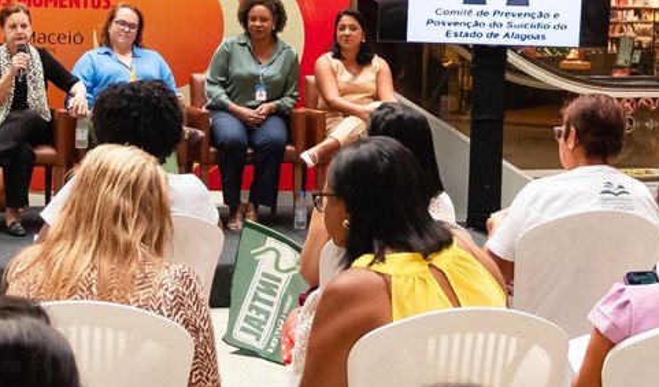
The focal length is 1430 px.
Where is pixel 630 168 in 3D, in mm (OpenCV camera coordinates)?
(2006, -170, 9468)

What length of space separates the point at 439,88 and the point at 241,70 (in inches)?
62.5

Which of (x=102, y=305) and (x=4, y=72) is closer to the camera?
(x=102, y=305)

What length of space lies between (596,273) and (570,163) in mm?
497

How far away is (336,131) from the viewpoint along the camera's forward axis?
7488 mm

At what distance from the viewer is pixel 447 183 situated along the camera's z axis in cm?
926

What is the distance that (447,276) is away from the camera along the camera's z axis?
3046mm

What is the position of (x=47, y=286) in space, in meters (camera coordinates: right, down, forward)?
(-0.60, 0.20, 3.06)

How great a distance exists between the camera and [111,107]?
162 inches

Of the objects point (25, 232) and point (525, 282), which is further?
point (25, 232)

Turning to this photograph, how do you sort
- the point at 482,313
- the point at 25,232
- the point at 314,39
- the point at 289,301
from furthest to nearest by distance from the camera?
the point at 314,39, the point at 25,232, the point at 289,301, the point at 482,313

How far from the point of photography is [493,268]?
346 cm

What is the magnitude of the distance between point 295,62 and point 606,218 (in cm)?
422

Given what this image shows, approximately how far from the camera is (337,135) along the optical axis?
292 inches

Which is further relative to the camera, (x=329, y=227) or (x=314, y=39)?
(x=314, y=39)

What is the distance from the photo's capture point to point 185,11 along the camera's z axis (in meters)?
8.81

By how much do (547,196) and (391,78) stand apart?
4134 mm

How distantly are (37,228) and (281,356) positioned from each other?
4.22 metres

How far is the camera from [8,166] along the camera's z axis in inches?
296

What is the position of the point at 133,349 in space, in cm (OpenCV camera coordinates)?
(-39, 31, 288)

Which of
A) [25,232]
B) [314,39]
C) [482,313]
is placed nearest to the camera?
[482,313]

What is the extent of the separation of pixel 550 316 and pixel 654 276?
124 cm

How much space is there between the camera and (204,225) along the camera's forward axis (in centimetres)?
419
